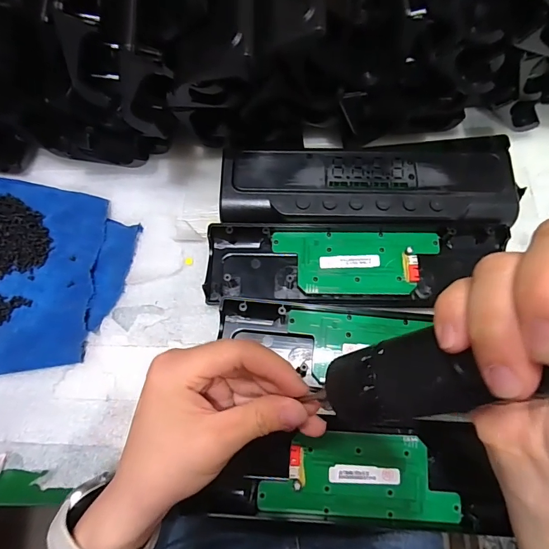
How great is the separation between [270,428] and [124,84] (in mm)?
217

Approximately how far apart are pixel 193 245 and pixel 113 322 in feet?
0.306

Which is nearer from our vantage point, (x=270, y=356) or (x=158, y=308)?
(x=270, y=356)

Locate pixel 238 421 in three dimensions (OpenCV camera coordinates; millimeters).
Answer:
(-20, 81, 221)

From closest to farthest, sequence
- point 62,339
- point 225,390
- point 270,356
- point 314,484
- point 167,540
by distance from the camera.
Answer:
point 270,356 < point 225,390 < point 314,484 < point 62,339 < point 167,540

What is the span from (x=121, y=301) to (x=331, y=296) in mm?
177

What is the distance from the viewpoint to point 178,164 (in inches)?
15.20

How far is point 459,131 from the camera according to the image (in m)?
0.386

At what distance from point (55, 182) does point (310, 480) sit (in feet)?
1.148

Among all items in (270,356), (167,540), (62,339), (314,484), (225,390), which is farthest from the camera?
(167,540)

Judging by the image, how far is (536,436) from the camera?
0.472 feet

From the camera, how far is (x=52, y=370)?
320mm

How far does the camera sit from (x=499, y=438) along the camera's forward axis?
157mm

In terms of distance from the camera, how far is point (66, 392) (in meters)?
0.316

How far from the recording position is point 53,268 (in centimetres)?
34.7

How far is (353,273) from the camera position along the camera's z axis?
331mm

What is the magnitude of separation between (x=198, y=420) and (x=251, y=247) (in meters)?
0.172

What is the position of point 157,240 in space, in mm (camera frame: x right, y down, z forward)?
(-104, -30, 355)

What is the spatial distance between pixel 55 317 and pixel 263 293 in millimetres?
171

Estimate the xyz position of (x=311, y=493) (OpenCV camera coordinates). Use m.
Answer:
(0.026, 0.153, 0.280)

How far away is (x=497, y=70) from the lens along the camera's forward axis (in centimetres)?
31.8

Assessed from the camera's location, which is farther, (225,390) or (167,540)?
(167,540)

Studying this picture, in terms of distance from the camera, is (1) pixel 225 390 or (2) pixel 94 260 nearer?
(1) pixel 225 390
